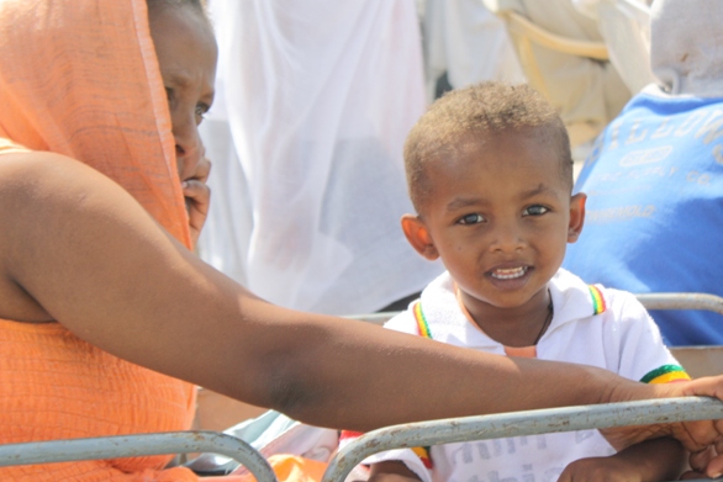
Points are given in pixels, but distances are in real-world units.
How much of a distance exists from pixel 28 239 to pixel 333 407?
51cm

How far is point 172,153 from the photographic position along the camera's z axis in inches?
73.7

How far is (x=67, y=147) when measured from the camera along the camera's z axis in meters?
1.88

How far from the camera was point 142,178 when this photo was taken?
1891mm

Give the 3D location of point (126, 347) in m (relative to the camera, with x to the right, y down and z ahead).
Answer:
(-0.34, 0.16, 1.59)

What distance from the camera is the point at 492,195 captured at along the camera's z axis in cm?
191

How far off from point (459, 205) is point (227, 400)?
38.5 inches

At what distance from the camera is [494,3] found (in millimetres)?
6432

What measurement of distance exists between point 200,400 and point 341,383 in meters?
1.19

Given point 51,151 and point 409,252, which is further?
point 409,252

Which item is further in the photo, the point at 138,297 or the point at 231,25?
the point at 231,25

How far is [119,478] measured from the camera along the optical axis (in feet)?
6.04

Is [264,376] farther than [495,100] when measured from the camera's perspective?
No

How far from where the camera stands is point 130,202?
1637 millimetres

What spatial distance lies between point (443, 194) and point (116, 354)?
67cm

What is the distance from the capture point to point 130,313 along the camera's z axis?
157 cm

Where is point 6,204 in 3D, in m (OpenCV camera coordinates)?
(-0.53, -0.06, 1.63)

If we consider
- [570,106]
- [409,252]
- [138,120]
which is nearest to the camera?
[138,120]

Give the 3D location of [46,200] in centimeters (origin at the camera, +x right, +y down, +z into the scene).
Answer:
(-47, -6, 161)

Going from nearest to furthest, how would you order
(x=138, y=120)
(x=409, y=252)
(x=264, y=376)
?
(x=264, y=376) < (x=138, y=120) < (x=409, y=252)

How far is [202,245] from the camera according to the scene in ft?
18.1

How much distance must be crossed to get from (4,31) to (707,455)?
1.36m

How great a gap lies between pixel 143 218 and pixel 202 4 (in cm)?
59
